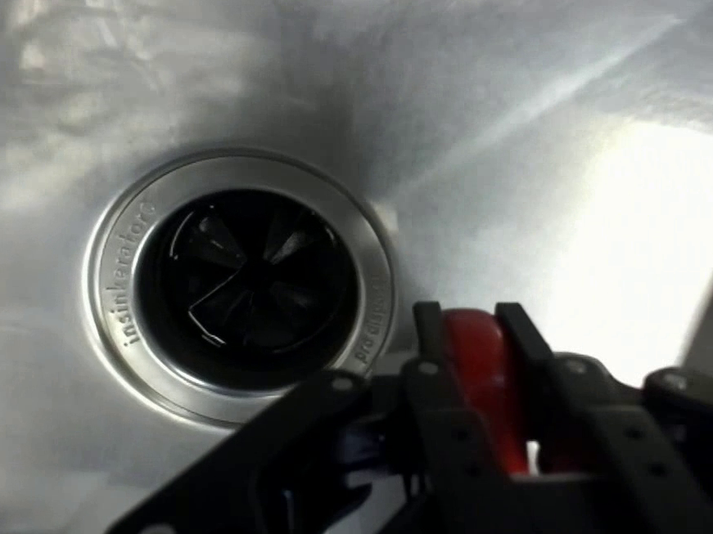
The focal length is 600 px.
What distance is the drain at <245, 284> from the camera at, in cm?
=> 24.1 cm
Is distance camera to the spot at <665, 350> smaller than 50 cm? Answer yes or no.
=> yes
Camera distance of the spot at <197, 300>, in cm?
=> 24.1 cm
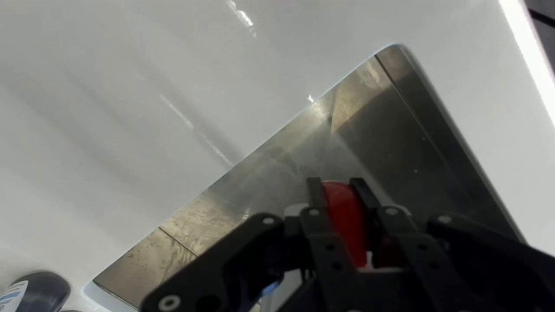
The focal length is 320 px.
What distance is the sink at <390, 126> from the camera at, in cm?
=> 45.2 cm
Is distance camera to the spot at <497, 101> smaller than 10 cm? Answer yes or no.
=> no
Camera distance of the spot at <42, 32>, in cm?
=> 23.2 cm
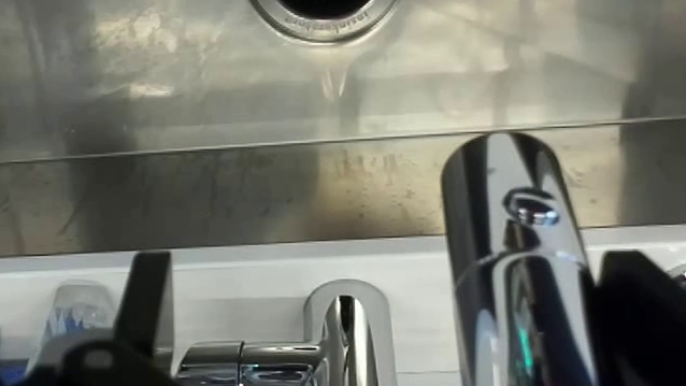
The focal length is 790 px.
What distance is the sink at <147, 79> from the camera at, in cm?
=> 59.8 cm
Is distance camera to the spot at <60, 263> smaller than 30 cm? Answer yes or no.
=> no
Camera distance of the spot at <681, 81>, in cm?
=> 62.3 cm
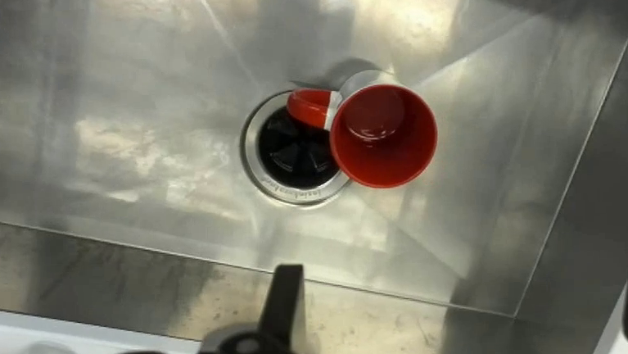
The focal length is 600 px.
What distance is the cup at <385, 136> from the camera at, in cm?
=> 57.9 cm
Is distance camera to the round drain at <291, 157> smaller than 110 cm? Answer yes or no.
=> yes
Camera distance of the spot at <457, 228>, in cm?
=> 64.3 cm
